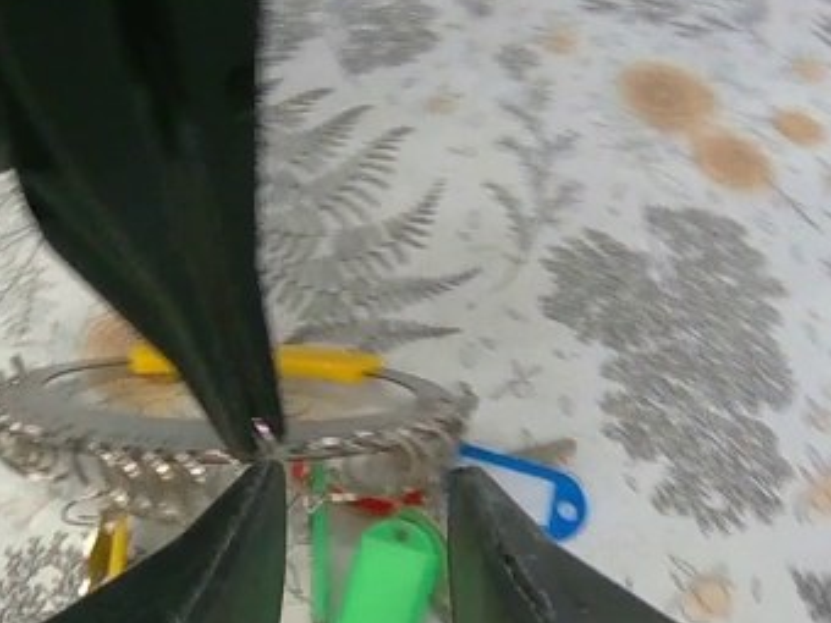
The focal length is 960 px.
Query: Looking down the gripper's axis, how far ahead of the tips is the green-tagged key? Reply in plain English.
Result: In the pointing direction, the distance still to close between the jaws and the green-tagged key is 3.4 centimetres.
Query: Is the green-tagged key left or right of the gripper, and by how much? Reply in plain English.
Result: The horizontal offset in the image from the tool tip to the green-tagged key is 0.5 centimetres right.
